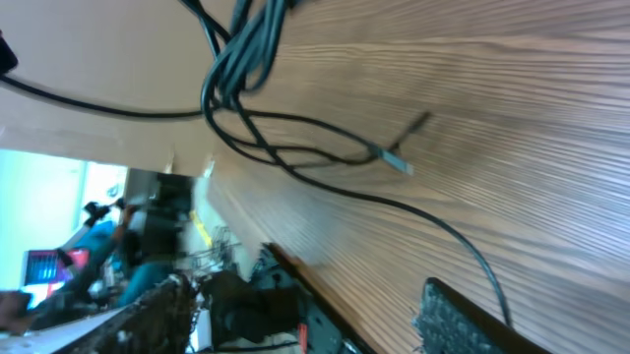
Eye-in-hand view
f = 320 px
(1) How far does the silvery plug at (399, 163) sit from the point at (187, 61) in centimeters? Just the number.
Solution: 67
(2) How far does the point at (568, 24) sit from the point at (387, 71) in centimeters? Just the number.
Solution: 19
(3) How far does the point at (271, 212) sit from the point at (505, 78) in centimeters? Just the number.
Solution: 44
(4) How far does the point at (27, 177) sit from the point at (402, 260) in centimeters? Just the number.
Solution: 416
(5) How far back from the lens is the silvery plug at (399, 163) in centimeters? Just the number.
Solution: 39
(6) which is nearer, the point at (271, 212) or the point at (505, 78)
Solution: point at (505, 78)
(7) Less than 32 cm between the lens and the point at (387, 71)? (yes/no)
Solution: no
